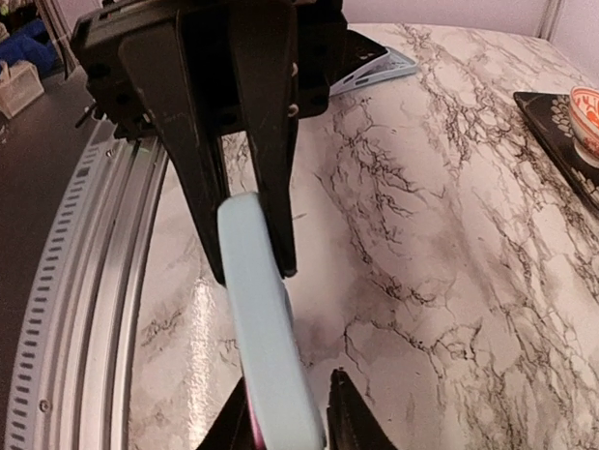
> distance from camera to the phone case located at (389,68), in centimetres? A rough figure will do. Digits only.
39
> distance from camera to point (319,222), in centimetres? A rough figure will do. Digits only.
27
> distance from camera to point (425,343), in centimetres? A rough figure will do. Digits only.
21
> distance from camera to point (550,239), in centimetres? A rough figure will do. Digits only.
24
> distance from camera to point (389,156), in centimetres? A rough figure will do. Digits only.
31
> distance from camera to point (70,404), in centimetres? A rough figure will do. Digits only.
19
